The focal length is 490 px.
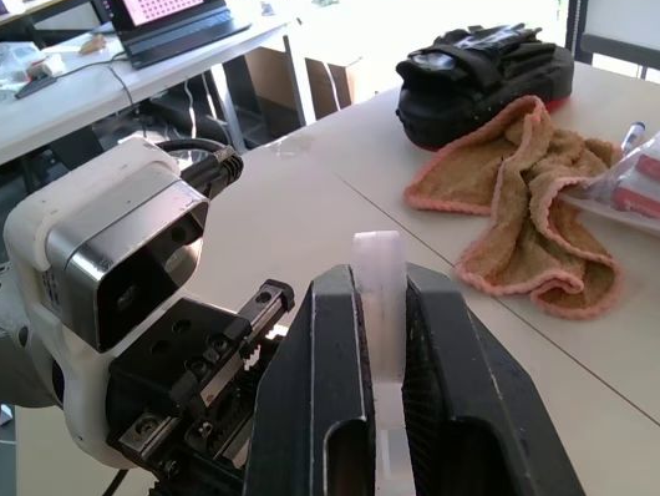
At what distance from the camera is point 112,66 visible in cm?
140.0

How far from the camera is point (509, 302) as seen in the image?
399mm

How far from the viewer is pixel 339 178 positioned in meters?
0.60

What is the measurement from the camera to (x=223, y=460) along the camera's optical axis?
0.15m

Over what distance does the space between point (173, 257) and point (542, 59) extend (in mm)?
594

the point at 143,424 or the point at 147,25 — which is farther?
the point at 147,25

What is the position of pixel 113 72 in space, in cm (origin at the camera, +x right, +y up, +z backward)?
(-59.4, 48.2, -135.0)

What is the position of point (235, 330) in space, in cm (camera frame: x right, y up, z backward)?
(-3.0, -2.7, -15.9)

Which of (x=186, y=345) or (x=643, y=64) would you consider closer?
(x=186, y=345)

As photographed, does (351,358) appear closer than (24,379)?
Yes

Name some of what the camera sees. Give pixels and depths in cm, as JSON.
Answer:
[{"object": "white plunger", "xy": [379, 279], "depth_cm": 8.8}]

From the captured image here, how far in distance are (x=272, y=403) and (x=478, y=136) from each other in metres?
0.55

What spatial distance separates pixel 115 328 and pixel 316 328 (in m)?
0.08

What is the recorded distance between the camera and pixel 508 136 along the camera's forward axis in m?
0.56

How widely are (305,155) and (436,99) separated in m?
0.18

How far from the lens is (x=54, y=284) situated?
12.5 centimetres

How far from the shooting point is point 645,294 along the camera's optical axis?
37.7 cm

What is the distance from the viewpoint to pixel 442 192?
20.46 inches
